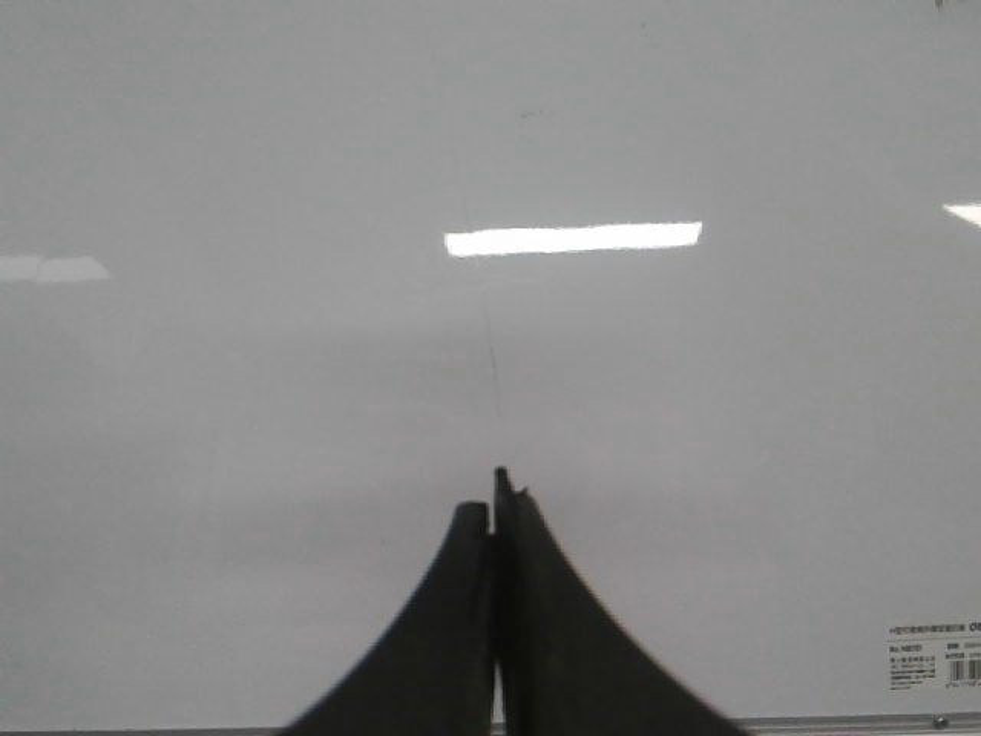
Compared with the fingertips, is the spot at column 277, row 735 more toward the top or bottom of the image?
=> bottom
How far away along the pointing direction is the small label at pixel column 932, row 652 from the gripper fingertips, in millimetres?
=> 142 mm
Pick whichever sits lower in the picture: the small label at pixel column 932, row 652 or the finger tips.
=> the small label at pixel column 932, row 652
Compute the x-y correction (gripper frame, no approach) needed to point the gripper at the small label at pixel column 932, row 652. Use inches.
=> 6.8 in to the right / 5.7 in down
